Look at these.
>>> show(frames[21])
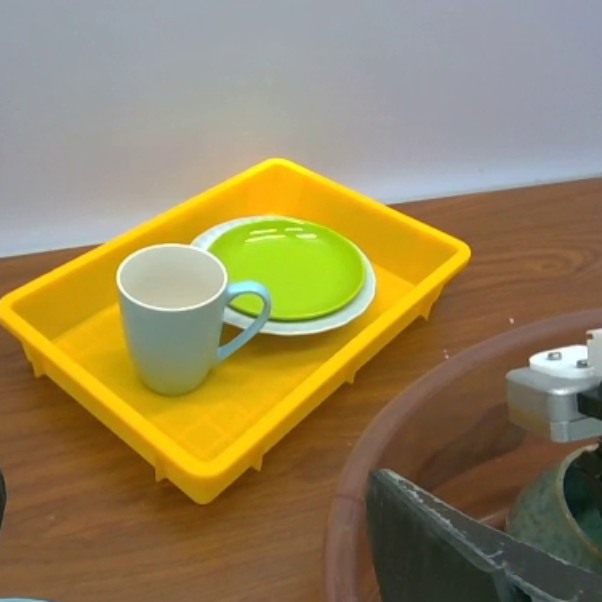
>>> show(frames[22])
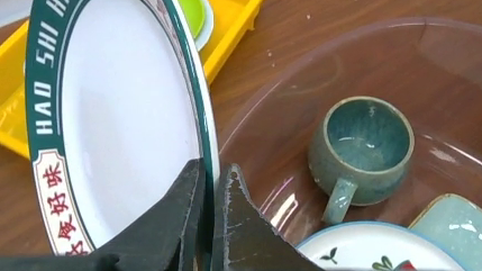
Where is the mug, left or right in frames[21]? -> Left.
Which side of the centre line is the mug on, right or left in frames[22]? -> Right.
